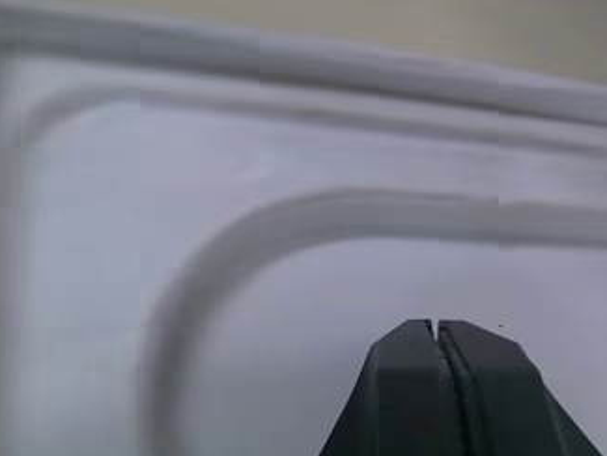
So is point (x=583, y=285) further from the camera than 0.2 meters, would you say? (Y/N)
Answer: N
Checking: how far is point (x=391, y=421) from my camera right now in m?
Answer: 0.068
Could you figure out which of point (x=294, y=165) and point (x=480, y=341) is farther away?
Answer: point (x=294, y=165)
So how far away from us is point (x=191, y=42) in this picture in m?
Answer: 0.116
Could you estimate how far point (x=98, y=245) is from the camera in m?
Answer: 0.100
